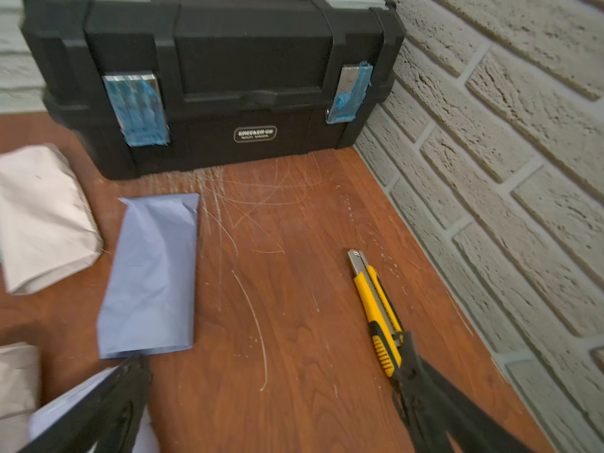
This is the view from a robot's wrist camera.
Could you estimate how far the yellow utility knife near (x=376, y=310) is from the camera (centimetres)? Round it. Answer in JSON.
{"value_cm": 29}
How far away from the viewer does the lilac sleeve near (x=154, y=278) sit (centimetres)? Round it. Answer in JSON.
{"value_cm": 24}
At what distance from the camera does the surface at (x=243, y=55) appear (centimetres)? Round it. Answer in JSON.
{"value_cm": 25}
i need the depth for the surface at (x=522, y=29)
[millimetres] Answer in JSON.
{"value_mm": 244}
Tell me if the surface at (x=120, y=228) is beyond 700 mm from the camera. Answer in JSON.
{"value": false}
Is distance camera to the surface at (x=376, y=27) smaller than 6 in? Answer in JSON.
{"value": false}
